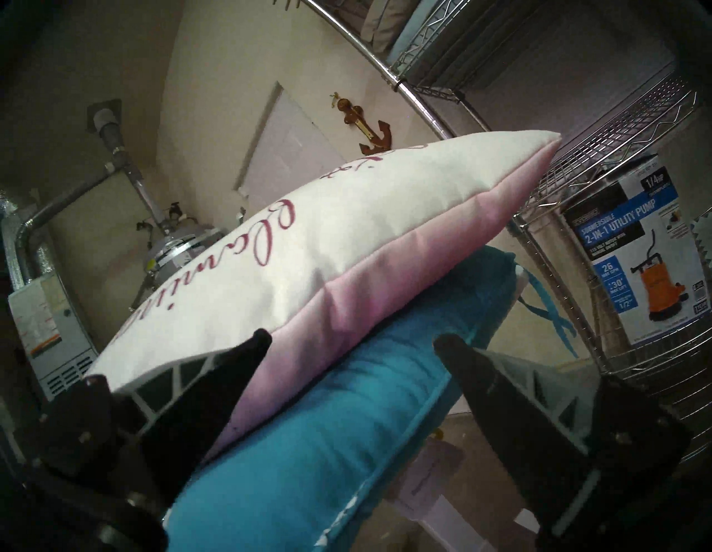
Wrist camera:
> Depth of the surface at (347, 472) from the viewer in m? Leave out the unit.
0.139
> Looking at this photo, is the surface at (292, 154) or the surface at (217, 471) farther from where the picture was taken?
surface at (292, 154)
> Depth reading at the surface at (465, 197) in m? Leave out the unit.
0.172
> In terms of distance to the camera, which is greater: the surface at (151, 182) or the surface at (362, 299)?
surface at (151, 182)
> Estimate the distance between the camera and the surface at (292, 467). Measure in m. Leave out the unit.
0.140
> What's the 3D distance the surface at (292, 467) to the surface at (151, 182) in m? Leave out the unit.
3.053
